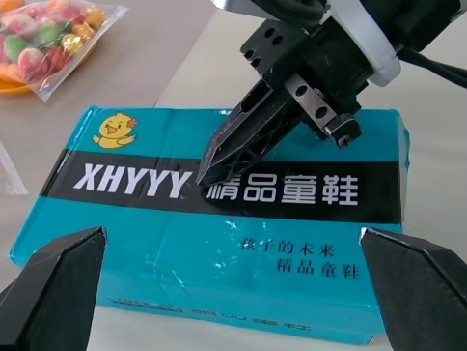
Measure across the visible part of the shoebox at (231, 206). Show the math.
Real span ≈ 22.0 cm
Opposite edges: (47, 180), (400, 231)
Span in the image = √((400 - 47)² + (231 - 180)²) = 357 px
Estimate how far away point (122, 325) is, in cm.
27.4
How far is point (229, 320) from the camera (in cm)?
24.0
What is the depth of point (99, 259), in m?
0.100
